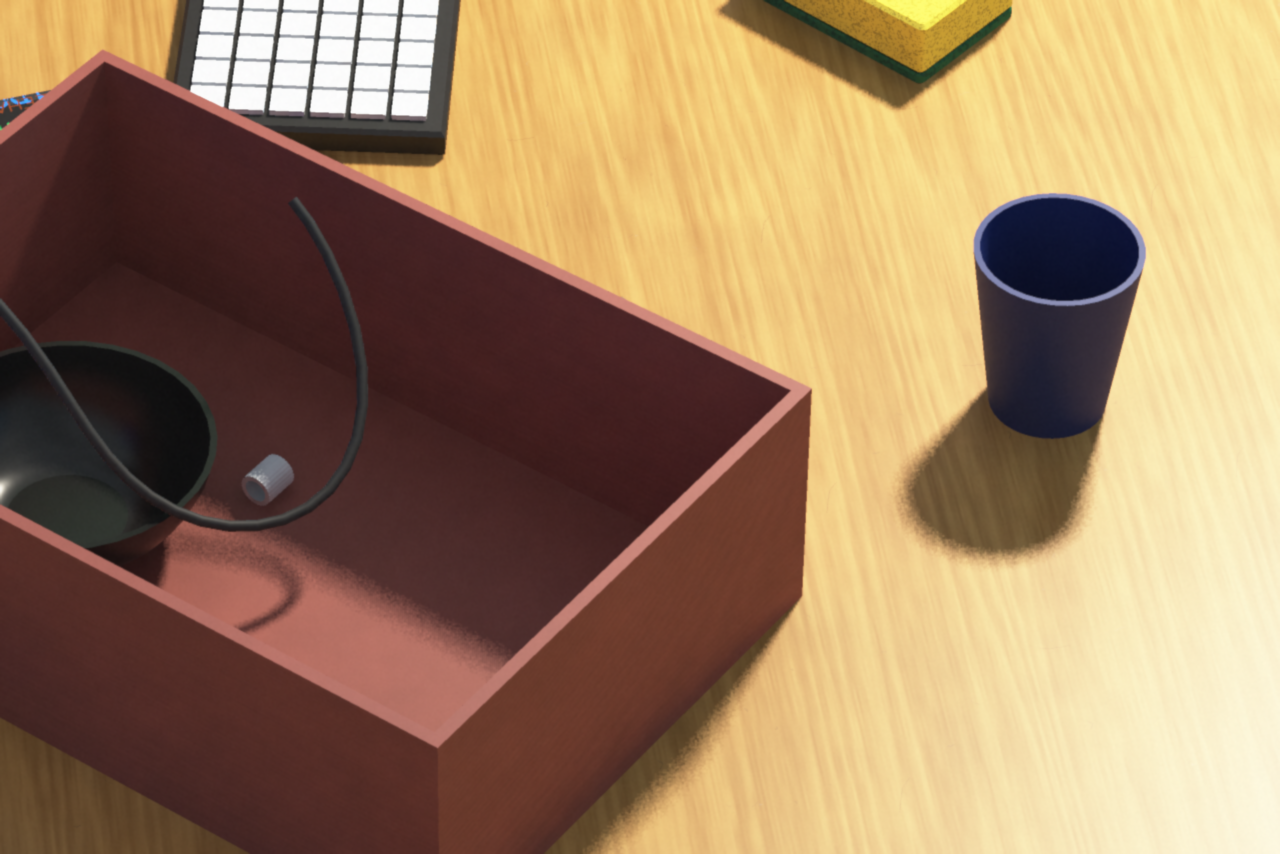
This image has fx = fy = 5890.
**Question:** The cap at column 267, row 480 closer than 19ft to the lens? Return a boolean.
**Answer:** true

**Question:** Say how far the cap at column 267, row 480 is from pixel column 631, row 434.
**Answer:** about 0.5ft

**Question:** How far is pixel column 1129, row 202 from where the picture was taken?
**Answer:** about 9.0ft

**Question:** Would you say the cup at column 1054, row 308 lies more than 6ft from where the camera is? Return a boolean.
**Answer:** true

